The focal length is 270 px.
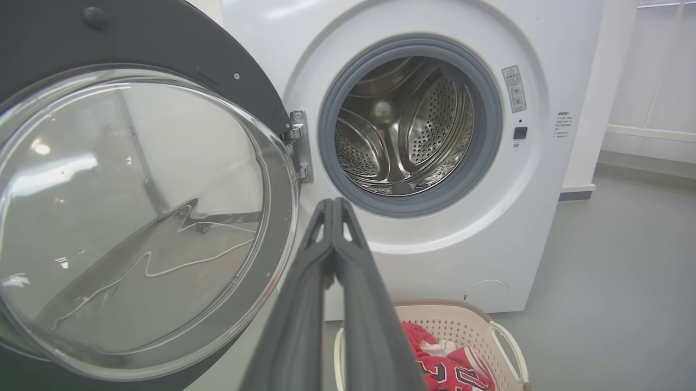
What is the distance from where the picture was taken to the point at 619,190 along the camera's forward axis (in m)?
1.24

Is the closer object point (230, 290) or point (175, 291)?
point (175, 291)

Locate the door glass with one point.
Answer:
[136,217]

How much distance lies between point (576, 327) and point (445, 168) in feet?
1.75

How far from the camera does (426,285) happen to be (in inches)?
24.43

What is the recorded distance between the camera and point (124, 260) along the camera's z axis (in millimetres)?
252

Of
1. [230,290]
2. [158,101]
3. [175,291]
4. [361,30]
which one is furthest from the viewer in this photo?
[361,30]

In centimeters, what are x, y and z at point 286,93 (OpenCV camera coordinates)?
(-10.3, -16.2, 46.3)

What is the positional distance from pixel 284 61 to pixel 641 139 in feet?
6.39

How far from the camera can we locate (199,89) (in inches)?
10.78

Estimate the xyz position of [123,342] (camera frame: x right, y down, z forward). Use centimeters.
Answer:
(-21.3, 15.1, 24.5)

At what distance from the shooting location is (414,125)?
33.49 inches

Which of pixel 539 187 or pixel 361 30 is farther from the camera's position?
pixel 539 187

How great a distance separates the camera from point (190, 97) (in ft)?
0.89

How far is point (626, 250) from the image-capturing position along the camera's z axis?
854 mm

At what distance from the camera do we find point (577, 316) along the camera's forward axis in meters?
0.66

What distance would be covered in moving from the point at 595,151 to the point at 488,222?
965 mm

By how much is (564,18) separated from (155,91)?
0.57 m
